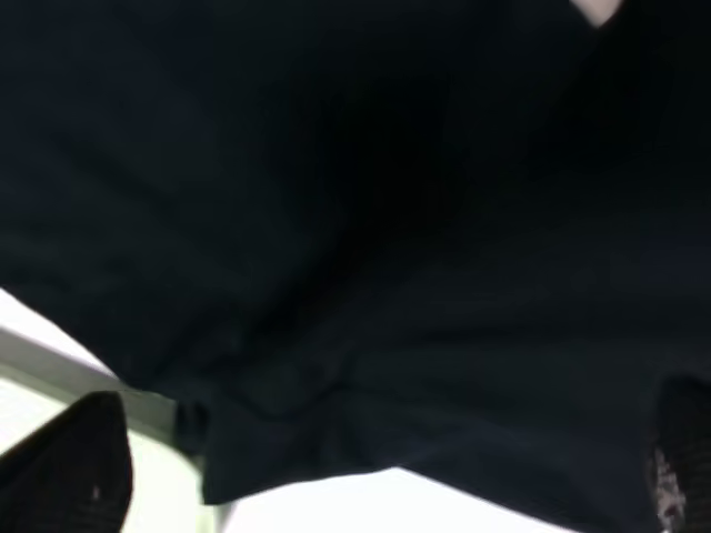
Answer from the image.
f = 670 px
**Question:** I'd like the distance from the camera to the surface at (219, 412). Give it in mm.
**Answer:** ~223 millimeters

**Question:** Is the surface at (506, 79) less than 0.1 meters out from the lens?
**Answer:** no

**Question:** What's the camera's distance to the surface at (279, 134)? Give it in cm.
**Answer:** ~20.9 centimeters

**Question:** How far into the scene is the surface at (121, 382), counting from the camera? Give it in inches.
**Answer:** ~9.1 inches

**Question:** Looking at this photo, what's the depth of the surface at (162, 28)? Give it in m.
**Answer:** ~0.199 meters

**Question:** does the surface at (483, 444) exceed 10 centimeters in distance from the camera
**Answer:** yes

